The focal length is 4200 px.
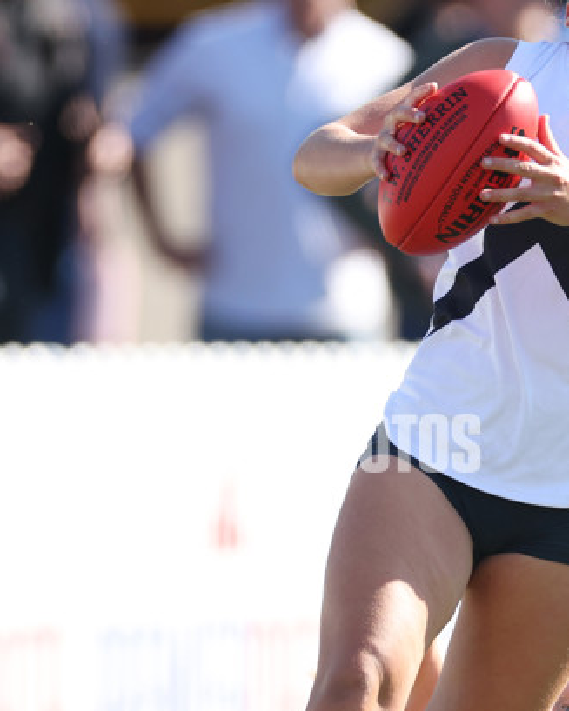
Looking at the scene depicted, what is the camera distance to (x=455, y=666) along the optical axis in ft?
24.9

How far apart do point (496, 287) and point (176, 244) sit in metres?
9.00

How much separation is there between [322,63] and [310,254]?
0.75m

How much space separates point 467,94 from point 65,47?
30.1ft

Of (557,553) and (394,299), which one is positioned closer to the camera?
(557,553)

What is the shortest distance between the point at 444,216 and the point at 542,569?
2.34ft

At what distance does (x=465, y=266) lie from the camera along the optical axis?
25.4 ft

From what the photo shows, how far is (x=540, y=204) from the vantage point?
22.2 ft

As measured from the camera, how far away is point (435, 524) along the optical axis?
736 centimetres

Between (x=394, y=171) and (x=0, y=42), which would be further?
(x=0, y=42)

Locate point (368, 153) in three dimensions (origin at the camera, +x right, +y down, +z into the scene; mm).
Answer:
(150, -362, 7535)

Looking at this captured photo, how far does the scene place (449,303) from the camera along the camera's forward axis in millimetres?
7790

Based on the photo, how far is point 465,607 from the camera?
7692 mm

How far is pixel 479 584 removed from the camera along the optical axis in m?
7.60

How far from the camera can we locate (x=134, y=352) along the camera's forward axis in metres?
14.3

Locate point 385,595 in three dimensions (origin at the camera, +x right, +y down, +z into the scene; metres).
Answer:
(0.17, 0.41, 7.19)

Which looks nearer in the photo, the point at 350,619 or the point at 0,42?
the point at 350,619

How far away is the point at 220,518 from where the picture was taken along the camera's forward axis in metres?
14.3

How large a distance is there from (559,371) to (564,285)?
0.15 metres

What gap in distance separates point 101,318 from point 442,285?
8.93 meters

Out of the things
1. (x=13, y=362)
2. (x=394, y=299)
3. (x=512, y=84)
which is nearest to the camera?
(x=512, y=84)

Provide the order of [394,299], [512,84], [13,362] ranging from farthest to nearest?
1. [394,299]
2. [13,362]
3. [512,84]

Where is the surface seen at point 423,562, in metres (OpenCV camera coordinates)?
(0.24, 0.36, 7.29)
